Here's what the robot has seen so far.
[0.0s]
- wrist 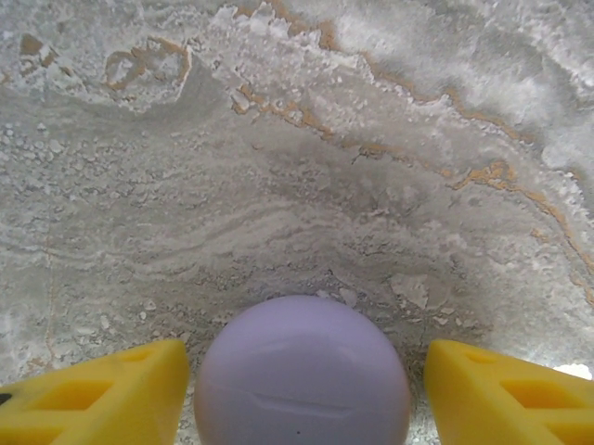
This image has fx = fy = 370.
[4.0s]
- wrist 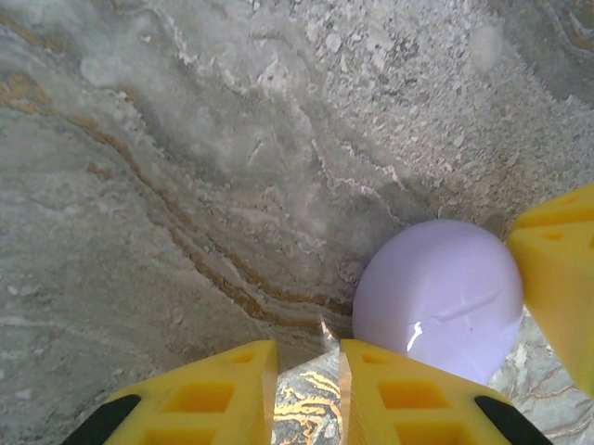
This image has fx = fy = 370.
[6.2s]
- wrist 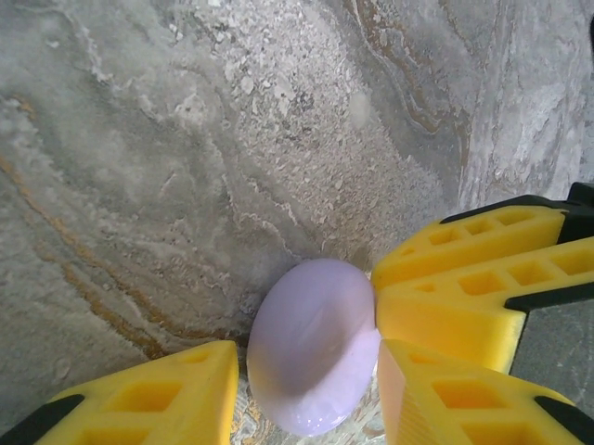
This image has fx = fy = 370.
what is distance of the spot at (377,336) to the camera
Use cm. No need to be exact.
11
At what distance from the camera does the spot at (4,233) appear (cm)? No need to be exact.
6
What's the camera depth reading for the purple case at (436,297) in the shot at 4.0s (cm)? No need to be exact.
8
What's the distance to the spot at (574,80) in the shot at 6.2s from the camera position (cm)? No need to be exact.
38
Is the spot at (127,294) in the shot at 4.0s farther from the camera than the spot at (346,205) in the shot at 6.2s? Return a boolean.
false
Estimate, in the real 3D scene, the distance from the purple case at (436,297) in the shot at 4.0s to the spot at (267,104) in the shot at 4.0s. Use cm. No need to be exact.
6
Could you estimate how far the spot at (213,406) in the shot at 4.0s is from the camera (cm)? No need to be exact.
7
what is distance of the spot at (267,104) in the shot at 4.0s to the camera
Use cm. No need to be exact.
8
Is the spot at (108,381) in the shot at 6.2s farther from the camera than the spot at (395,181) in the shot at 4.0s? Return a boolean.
false
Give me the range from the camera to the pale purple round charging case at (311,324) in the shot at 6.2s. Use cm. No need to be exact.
9
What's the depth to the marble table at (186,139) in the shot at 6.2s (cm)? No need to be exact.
8
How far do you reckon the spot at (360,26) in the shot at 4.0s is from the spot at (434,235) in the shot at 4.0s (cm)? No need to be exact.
5
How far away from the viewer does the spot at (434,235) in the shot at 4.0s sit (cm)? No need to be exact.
9
